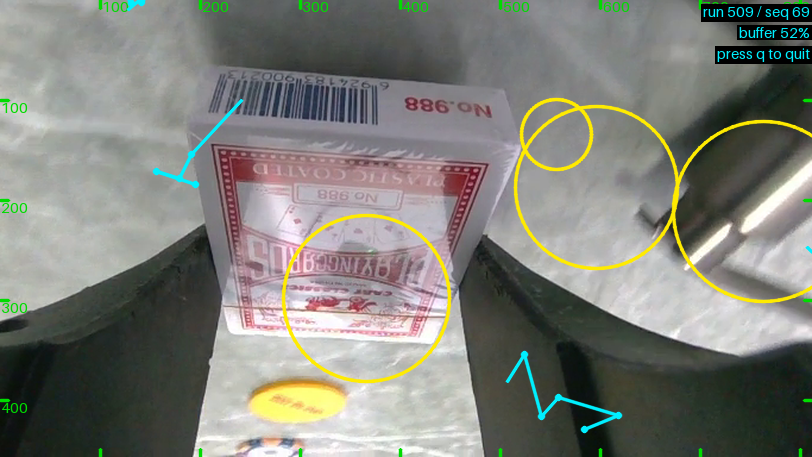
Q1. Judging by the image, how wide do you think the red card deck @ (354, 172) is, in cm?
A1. 6.4 cm

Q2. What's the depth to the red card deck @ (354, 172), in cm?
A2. 10.5 cm

